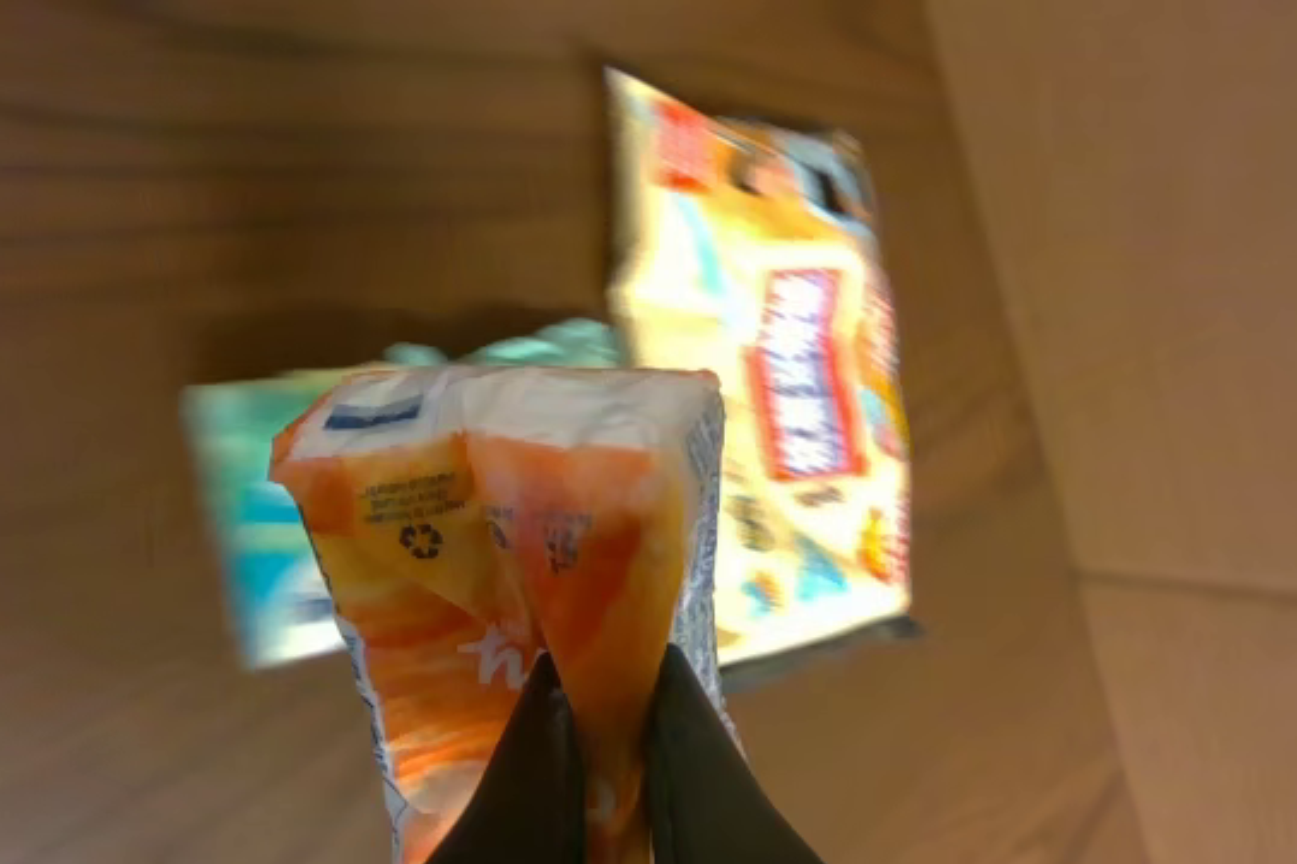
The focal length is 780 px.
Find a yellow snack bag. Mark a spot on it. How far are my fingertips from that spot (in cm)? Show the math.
Where the fingertips would meet: pixel (593, 716), depth ≈ 9.5 cm
Yellow snack bag: pixel (749, 287), depth ≈ 27.3 cm
Ahead = object depth - fingertip depth = 27.3 - 9.5 = 17.8 cm
Right of the fingertips ≈ 5.4 cm
Down from the fingertips ≈ -8.5 cm
Straight-line distance = √(ahead² + right² + down²) = √(17.8² + 5.4² + (-8.5)²) = 20.5 cm
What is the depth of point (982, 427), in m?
0.410
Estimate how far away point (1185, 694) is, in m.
0.427
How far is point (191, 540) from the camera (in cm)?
21.8
